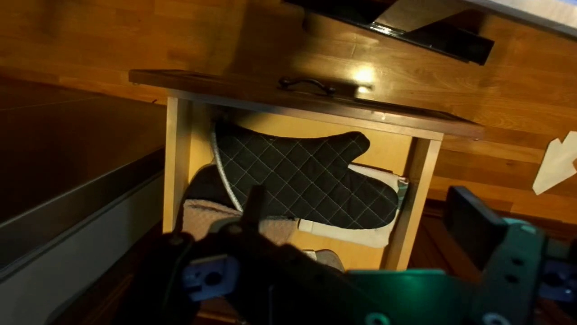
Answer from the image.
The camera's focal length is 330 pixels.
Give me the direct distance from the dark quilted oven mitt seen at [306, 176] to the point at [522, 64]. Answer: I'd say 902 mm.
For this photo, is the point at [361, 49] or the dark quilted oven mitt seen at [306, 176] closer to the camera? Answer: The dark quilted oven mitt seen at [306, 176] is in front.
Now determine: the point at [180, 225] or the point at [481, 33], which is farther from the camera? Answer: The point at [481, 33] sits farther back.
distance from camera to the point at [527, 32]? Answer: Approximately 1012 mm.
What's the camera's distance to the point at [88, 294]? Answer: 522 mm.
